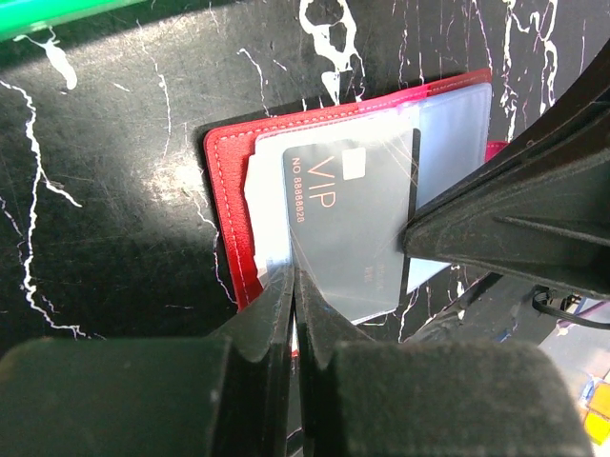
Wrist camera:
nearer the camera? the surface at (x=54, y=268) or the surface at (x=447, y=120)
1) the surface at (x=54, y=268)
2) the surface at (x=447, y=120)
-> 1
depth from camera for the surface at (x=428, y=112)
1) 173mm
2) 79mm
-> 1
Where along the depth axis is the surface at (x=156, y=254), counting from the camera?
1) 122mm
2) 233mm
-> 1
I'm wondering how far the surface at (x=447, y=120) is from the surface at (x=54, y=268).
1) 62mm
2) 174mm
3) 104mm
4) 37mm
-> 2
